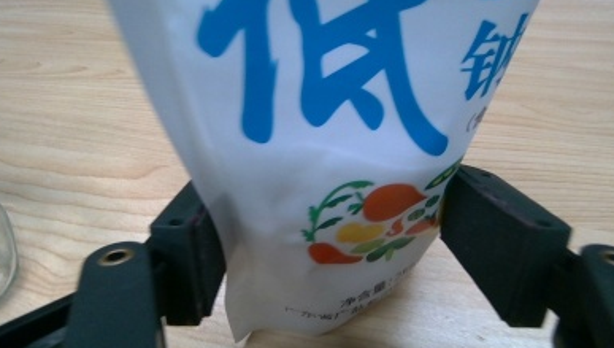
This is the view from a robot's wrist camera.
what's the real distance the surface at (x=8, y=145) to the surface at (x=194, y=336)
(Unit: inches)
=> 7.8 inches
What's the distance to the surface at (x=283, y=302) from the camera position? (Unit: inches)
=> 3.8 inches
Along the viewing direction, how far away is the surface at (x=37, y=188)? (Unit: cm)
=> 19.8 centimetres
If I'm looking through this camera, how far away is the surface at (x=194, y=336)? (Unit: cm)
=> 13.4 centimetres
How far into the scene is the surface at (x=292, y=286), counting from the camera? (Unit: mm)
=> 87 millimetres
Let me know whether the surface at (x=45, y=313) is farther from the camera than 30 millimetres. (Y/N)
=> Y
